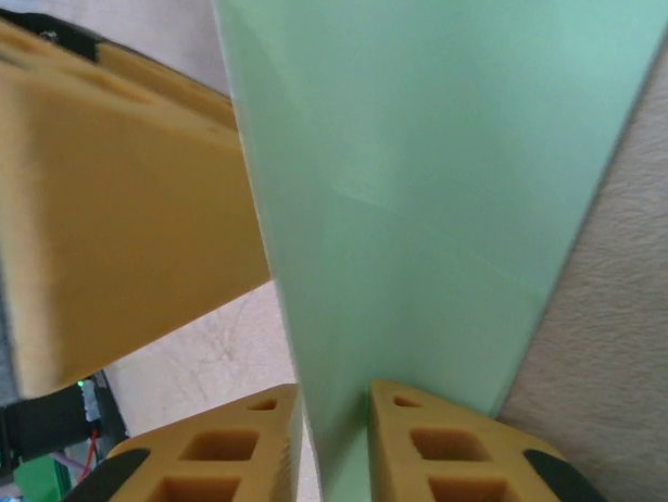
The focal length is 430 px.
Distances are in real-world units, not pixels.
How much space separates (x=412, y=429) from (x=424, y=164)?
0.046 metres

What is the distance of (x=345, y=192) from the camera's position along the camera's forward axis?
91mm

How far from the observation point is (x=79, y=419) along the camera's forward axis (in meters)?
0.380

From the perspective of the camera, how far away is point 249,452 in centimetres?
7.0

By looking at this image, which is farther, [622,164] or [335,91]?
[335,91]

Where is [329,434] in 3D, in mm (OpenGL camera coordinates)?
(-1, -41, -95)

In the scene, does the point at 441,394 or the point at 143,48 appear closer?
the point at 441,394

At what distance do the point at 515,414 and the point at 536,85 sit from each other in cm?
5.4

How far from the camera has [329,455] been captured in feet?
0.317

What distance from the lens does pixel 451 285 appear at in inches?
3.02

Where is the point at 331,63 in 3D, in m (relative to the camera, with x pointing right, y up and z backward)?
(0.000, 0.039, -0.089)

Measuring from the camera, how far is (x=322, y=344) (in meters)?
0.097

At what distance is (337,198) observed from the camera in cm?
9.3

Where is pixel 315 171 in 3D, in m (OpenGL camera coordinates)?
(-0.004, 0.018, -0.096)

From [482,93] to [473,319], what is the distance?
1.48 inches

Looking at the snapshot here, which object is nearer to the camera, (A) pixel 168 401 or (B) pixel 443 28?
(B) pixel 443 28

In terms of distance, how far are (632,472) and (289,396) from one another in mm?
56

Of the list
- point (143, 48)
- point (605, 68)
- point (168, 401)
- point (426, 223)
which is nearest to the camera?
point (605, 68)

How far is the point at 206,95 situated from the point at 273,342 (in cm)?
7.6

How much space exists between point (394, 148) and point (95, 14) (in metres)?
0.273

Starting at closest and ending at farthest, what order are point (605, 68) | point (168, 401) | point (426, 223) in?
point (605, 68) → point (426, 223) → point (168, 401)

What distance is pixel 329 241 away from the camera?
95mm

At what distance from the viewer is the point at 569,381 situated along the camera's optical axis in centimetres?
6.5
